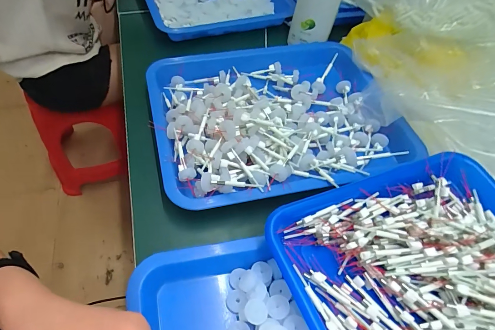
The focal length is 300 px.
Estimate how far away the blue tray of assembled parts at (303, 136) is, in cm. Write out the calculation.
Opposite edges: (162, 181), (420, 140)
Actual span: about 34.9 cm
Span in the image = sqrt((420 - 162)^2 + (181 - 140)^2) = 261 px
Distance = focal length * actual span / span in the image = 300 * 34.9 / 261 = 40.1 cm
